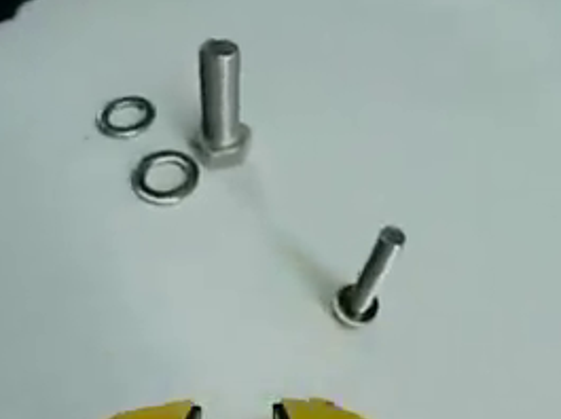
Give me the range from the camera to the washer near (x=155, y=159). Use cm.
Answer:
About 23.9 centimeters
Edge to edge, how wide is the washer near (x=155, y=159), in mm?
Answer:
About 34 millimeters
